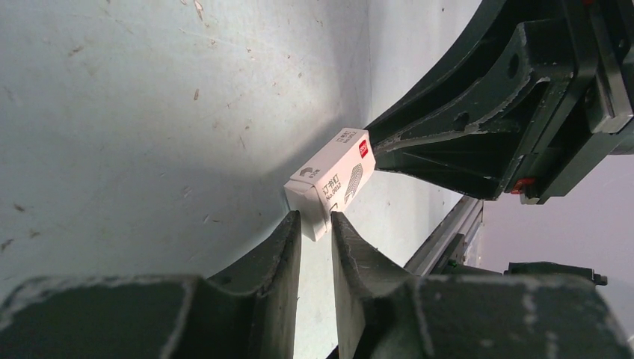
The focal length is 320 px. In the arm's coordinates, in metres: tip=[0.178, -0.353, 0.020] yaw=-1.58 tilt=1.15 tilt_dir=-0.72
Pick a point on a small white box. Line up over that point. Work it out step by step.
Small white box: pixel (324, 185)
Going straight down, the gripper lands at: (315, 218)
Gap right in the image: about 0.002 m
Gap up in the image: about 0.016 m
Image right, in the arm's axes = (cos(yaw), sin(yaw)) = (cos(-1.58), sin(-1.58)) = (-0.009, -1.000)
Image up, in the arm's axes = (-sin(yaw), cos(yaw)) = (1.000, -0.009)
Move = gap right * image right + gap up * image up = 0.002 * (-0.009, -1.000) + 0.016 * (1.000, -0.009) = (0.016, -0.002) m
Target = tip + move = (0.178, -0.353) + (0.016, -0.002) = (0.194, -0.355) m
Distance to move = sqrt(0.016^2 + (-0.002)^2) = 0.016 m
Lined up to begin with (within 0.02 m)? 0.016 < 0.02, so yes
